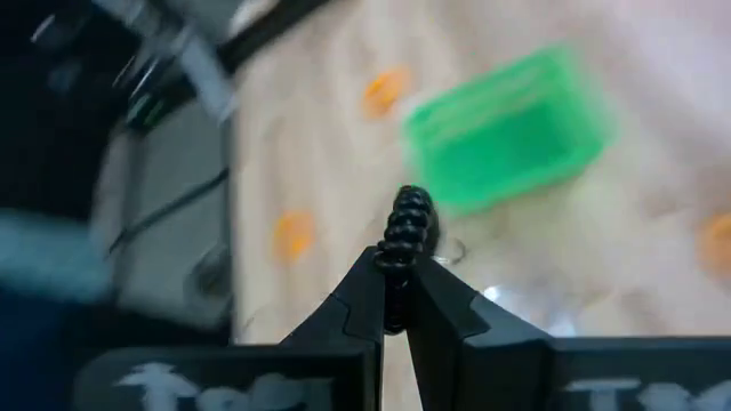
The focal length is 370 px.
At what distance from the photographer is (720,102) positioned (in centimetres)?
29.7

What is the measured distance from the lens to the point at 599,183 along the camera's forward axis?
1.044ft

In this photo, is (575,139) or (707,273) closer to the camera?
(707,273)

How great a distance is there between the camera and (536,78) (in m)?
0.346

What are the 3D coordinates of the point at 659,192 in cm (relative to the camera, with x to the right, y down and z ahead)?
(23.7, -0.8, 29.4)

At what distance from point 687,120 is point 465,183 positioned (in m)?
0.186

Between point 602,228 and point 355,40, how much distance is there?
1.379 ft

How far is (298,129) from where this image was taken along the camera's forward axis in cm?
54.0

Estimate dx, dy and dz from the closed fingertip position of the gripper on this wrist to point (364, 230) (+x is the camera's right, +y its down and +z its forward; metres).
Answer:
(-0.009, 0.012, 0.308)

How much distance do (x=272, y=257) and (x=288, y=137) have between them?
18.0 cm

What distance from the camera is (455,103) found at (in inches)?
14.33

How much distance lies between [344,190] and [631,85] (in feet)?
1.007

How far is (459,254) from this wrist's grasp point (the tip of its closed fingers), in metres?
0.261

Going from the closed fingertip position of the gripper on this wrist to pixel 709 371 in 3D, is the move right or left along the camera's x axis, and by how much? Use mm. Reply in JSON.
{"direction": "right", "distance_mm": 23}

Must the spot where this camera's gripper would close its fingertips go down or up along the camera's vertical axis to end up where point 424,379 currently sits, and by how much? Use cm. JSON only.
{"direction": "down", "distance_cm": 2.0}

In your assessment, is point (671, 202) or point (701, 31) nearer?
point (671, 202)

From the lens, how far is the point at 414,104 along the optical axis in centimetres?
45.3

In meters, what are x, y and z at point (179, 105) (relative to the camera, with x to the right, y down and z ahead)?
(-0.368, -0.194, 0.739)

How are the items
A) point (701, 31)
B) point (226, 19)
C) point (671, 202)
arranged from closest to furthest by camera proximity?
1. point (671, 202)
2. point (701, 31)
3. point (226, 19)

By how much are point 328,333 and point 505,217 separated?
31.9cm

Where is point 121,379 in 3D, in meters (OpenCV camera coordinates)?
(-0.023, 0.017, 0.035)

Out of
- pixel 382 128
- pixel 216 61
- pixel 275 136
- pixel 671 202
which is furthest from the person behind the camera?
pixel 216 61

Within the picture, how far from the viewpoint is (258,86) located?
2.083 ft

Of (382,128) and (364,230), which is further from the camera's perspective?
(382,128)

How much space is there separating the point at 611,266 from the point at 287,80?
0.508 meters

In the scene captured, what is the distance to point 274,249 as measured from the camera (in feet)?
1.547

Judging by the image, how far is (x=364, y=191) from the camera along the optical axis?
0.438m
